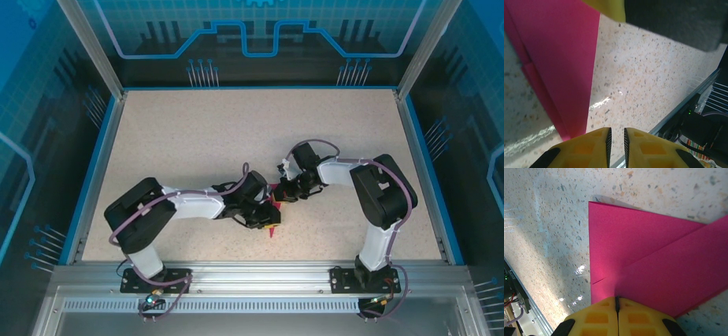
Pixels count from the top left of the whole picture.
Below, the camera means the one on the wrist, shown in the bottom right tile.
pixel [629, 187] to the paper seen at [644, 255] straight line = 3.3 cm
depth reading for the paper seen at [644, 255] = 6.6 cm
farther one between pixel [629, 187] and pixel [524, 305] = pixel [524, 305]
